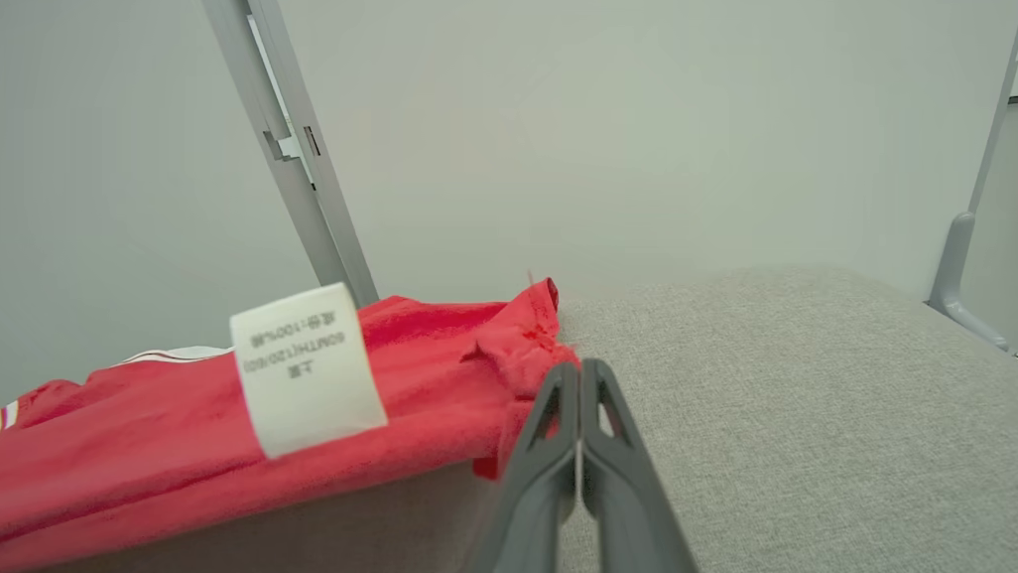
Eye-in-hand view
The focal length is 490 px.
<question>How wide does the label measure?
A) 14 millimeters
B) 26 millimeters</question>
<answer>B</answer>
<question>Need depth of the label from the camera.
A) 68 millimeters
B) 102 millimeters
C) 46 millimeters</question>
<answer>B</answer>
